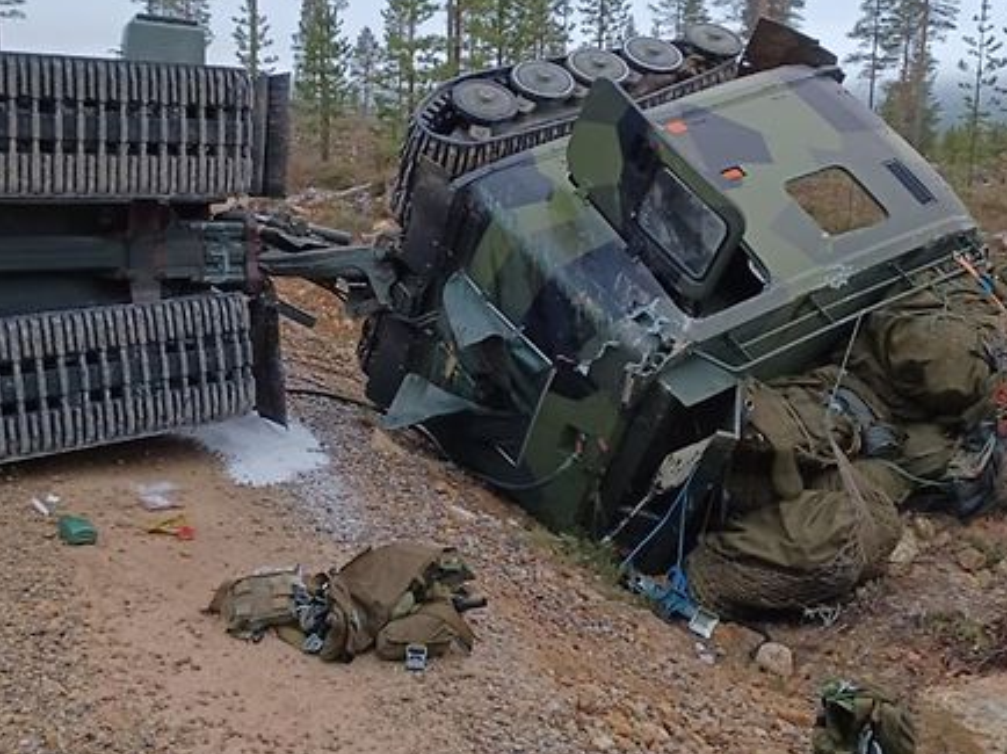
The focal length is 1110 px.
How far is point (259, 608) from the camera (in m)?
4.043
